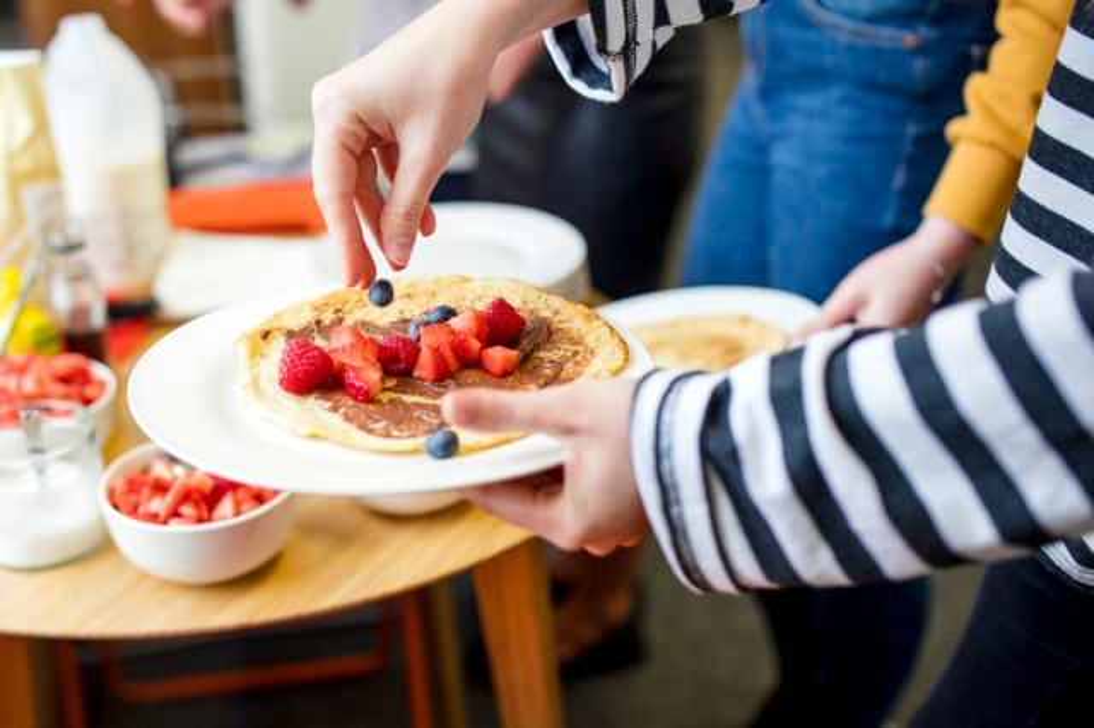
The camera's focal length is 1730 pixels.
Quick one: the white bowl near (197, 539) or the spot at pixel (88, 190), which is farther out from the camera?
the spot at pixel (88, 190)

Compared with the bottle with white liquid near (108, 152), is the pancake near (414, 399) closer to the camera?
yes

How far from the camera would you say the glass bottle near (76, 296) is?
about 1.25m

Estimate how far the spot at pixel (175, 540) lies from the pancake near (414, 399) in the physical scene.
about 0.19m

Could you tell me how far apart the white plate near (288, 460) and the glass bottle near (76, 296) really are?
about 0.43m

